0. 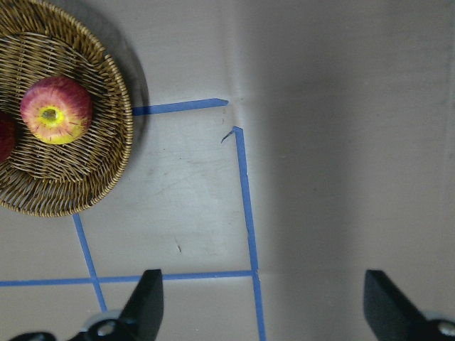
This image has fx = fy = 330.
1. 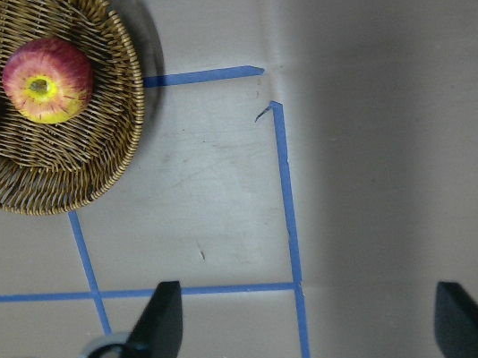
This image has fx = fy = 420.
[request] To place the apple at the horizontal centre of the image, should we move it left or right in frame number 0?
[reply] right
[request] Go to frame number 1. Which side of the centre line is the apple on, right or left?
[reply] left
